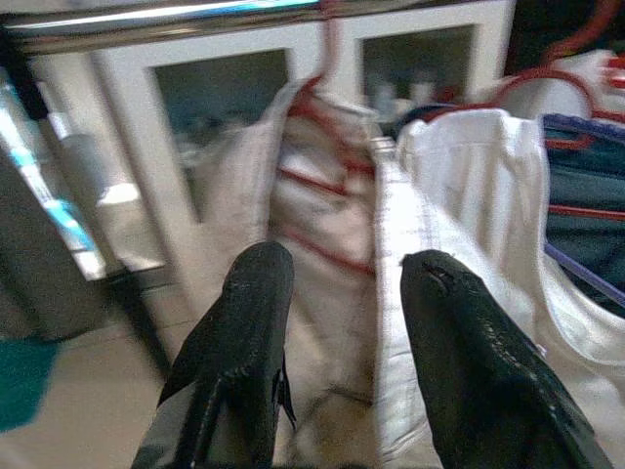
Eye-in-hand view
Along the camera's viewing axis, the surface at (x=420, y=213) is 26.5 centimetres out.
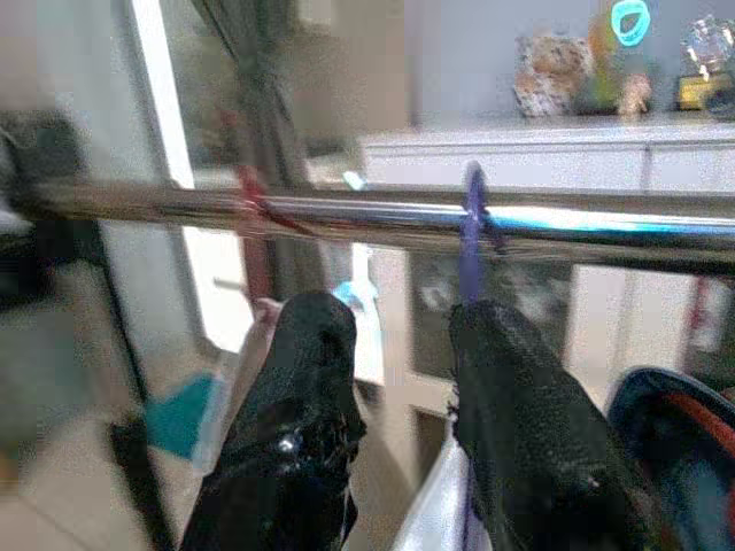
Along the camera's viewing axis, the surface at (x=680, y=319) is 58.3 centimetres out.
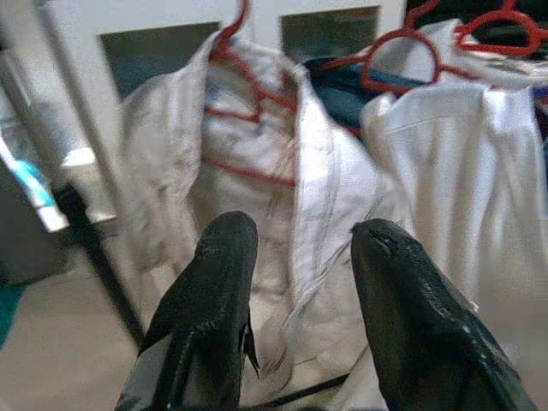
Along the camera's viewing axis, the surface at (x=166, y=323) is 6.2 centimetres out.
